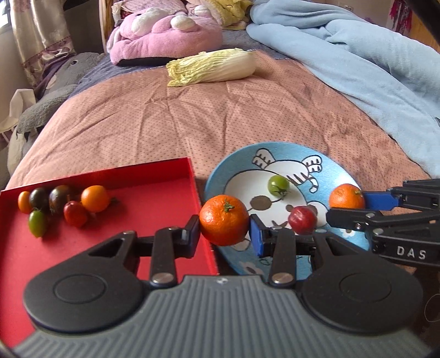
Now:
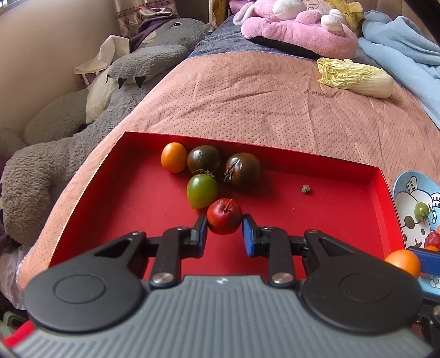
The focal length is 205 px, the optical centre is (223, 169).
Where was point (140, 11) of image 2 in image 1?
[42, 57]
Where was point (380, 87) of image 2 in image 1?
[235, 67]
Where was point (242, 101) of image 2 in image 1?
[84, 134]
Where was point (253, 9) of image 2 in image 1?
[119, 33]
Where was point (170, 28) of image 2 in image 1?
[68, 68]
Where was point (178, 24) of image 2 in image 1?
[75, 62]
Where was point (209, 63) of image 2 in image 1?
[73, 103]
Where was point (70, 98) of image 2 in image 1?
out of view
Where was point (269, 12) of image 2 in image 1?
[130, 32]
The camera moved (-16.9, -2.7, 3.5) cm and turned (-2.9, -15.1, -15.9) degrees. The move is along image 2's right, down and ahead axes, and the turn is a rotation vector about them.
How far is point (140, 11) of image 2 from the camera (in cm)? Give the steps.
Match in image 1: (42, 57)
Lens distortion: too large to triangulate
Depth by eye ~ 97.0 cm
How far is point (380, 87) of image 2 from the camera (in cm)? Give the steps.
Match in image 1: (235, 67)
Lens distortion: too large to triangulate
Depth by eye ~ 34.6 cm
